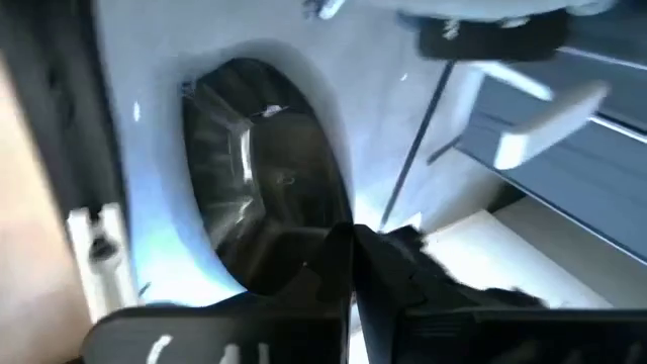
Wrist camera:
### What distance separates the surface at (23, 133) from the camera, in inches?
4.3 inches

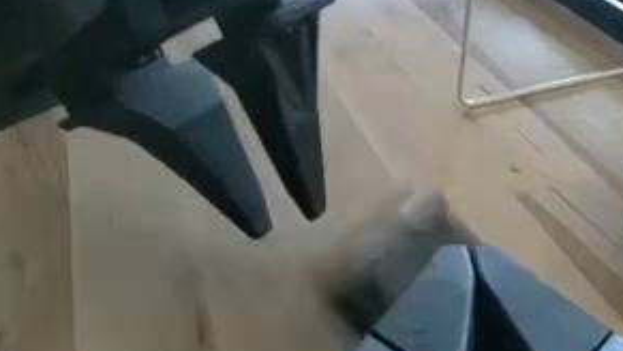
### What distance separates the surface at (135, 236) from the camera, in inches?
11.5 inches

